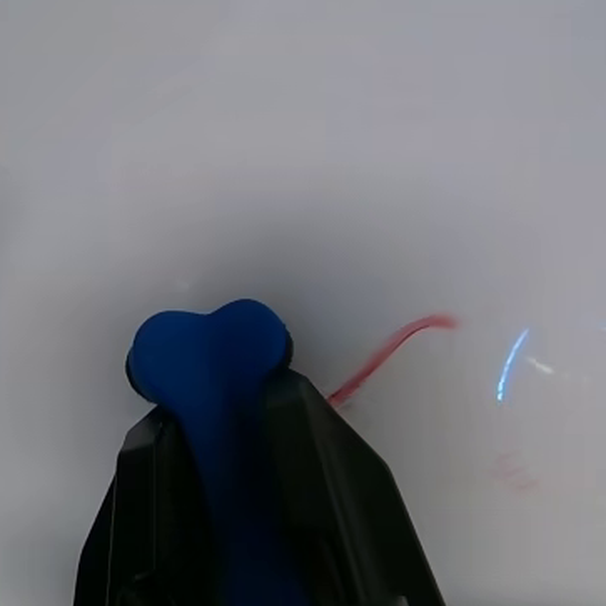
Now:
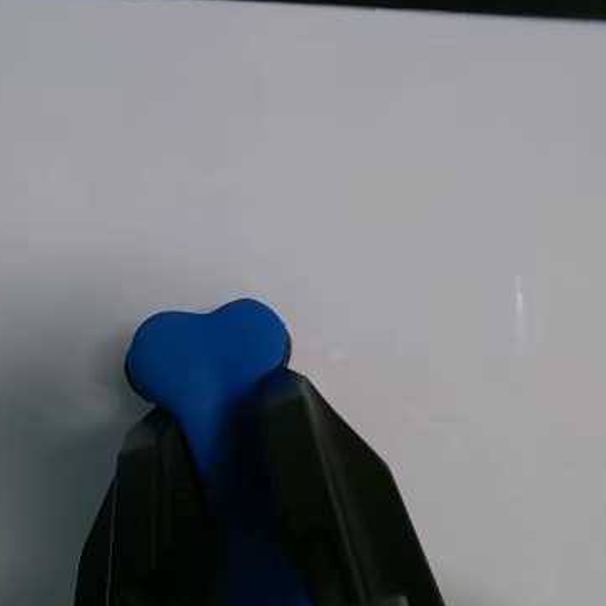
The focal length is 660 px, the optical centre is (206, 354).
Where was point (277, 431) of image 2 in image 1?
on the gripper
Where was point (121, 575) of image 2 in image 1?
on the gripper
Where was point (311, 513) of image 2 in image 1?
on the gripper
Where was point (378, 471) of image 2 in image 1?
on the gripper
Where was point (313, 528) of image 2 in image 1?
on the gripper
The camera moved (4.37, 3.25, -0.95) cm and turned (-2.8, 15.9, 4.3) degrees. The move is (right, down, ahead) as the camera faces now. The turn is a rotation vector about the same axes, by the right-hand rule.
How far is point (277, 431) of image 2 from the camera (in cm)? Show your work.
Same point in image 1: it moves with the camera, so can't triangulate
Depth by eye ≈ 10.4 cm
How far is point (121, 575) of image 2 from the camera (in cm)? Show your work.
Same point in image 1: it moves with the camera, so can't triangulate
Depth by eye ≈ 8.8 cm
